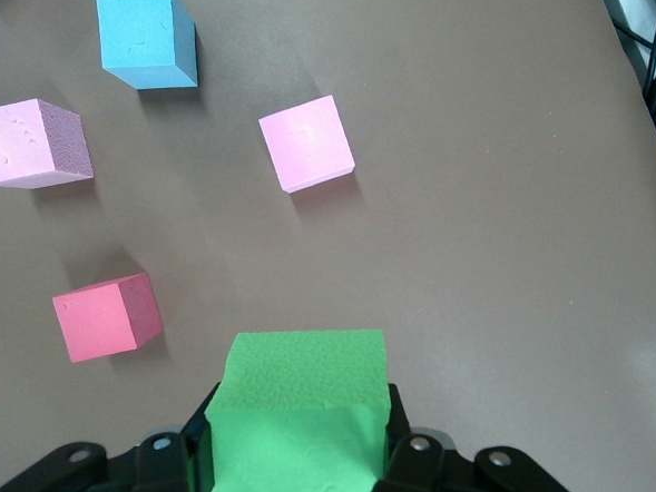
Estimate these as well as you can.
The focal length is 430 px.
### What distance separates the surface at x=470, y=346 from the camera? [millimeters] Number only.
423

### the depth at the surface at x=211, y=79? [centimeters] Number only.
40.8

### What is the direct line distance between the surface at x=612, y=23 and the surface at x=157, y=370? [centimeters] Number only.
54.7

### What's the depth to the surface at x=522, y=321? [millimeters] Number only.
420

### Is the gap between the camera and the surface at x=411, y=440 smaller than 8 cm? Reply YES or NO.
NO.

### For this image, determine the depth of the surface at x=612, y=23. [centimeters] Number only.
39.9

